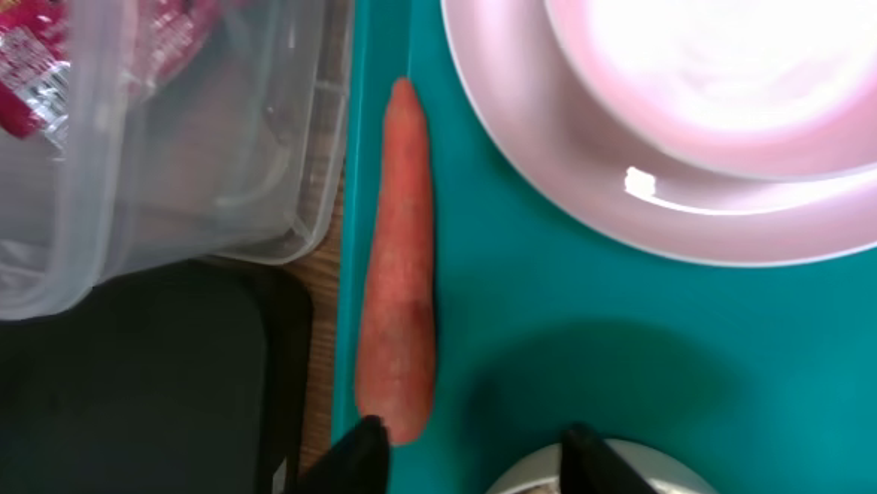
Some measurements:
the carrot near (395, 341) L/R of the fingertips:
left
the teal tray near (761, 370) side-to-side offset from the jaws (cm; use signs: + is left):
-10.0
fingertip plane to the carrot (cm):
6.7
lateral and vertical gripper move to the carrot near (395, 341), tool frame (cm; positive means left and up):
2.6, -2.2
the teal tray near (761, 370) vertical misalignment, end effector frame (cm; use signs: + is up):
-3.3
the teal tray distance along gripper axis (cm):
6.4
